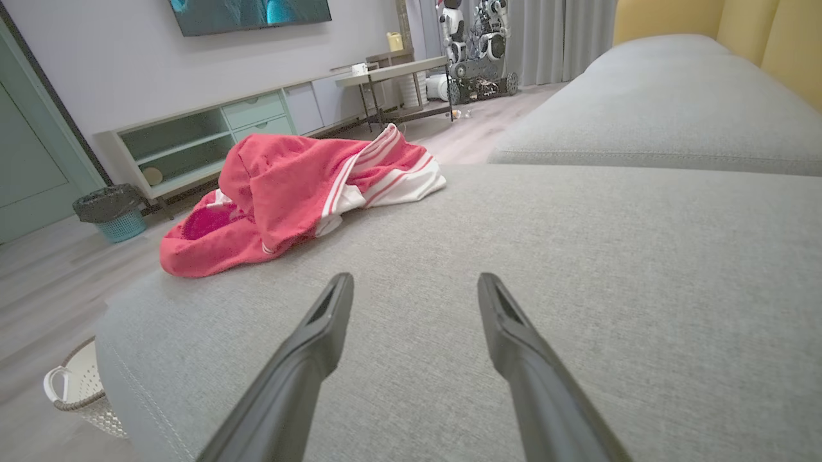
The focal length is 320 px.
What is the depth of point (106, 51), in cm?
157.7
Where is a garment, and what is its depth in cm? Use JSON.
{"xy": [295, 178], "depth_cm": 32.5}
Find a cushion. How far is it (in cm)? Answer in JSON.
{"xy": [655, 262], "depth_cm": 20.8}
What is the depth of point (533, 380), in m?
0.07
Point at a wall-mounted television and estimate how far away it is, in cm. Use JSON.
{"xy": [207, 17], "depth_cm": 187.1}
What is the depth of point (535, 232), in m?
0.27
